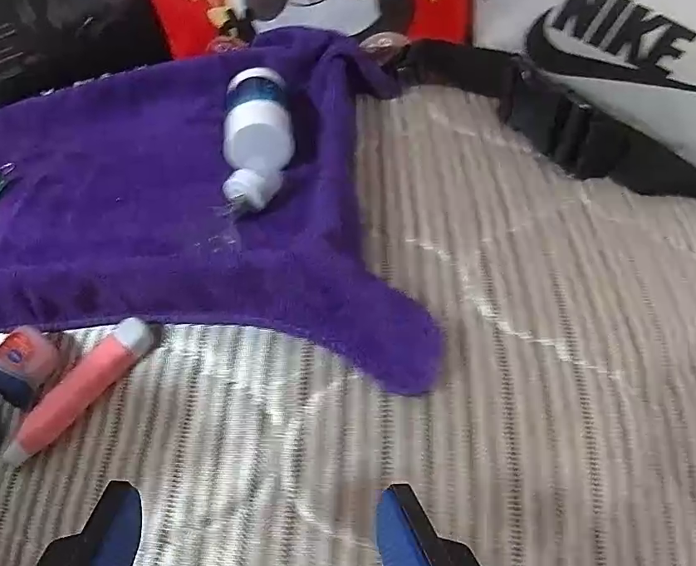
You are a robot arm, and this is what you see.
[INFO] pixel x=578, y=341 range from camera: 8.0 in.
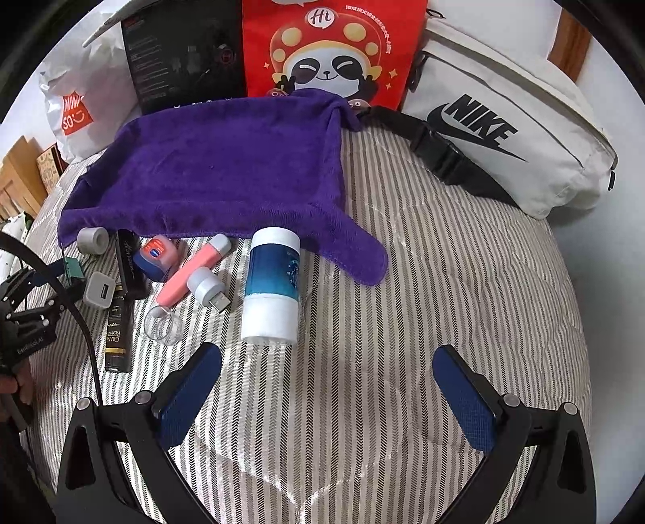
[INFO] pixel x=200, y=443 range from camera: 4.8 in.
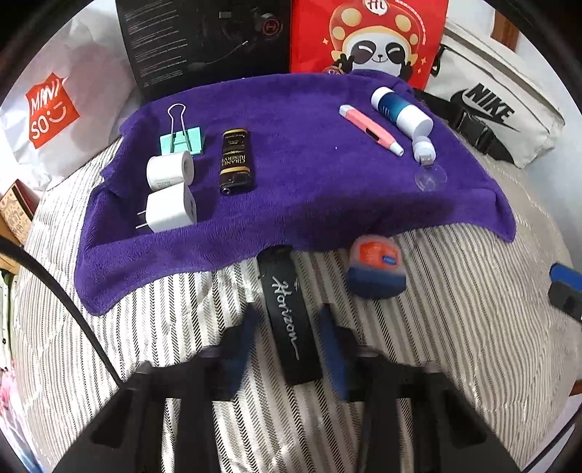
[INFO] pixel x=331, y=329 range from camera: 3.7 in.
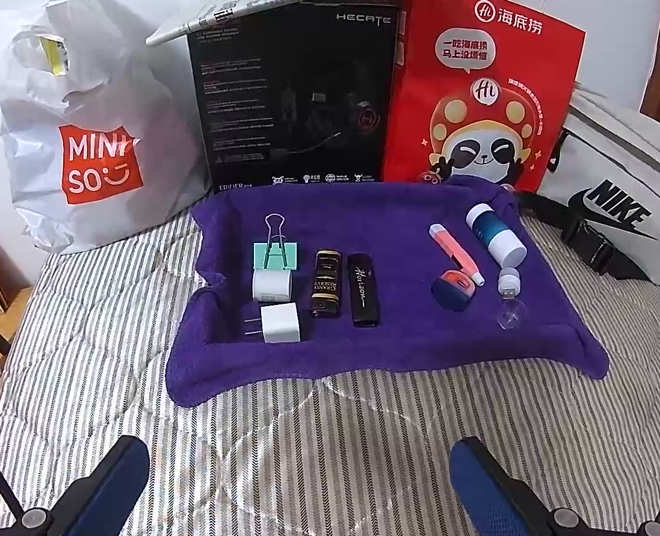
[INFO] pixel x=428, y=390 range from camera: 10.7 in.
